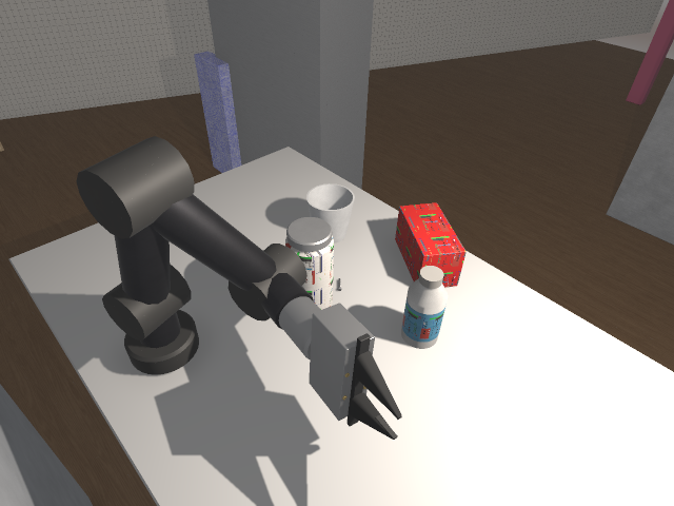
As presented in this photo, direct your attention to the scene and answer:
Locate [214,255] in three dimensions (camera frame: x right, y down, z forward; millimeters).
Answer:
(-133, 3, 512)

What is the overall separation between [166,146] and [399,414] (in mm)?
333

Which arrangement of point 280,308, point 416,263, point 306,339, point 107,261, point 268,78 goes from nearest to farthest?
point 306,339 → point 280,308 → point 416,263 → point 107,261 → point 268,78

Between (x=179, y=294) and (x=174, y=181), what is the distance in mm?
191

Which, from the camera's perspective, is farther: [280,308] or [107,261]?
[107,261]

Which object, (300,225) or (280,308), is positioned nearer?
(280,308)

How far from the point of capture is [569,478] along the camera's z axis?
52.9 centimetres

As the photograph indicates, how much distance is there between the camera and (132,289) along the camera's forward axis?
532 millimetres

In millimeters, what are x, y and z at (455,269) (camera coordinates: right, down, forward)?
(184, 25, 731)

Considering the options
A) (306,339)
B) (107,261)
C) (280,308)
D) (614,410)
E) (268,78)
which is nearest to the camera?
(306,339)

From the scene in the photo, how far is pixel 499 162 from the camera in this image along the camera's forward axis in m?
2.614

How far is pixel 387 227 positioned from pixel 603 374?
41.6 centimetres

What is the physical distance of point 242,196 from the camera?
3.079 ft

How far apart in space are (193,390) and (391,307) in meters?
0.306

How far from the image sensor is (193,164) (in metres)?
2.534

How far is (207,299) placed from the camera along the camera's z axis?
0.724 metres

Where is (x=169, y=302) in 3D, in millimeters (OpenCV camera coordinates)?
(-205, 60, 574)

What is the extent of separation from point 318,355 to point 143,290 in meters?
0.212

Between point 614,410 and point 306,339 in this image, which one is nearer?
point 306,339

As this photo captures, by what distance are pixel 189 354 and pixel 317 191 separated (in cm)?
35.6

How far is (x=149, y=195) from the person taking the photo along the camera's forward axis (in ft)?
1.385

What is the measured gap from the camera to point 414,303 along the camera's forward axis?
0.613 metres

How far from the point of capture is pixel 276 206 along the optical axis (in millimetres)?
916
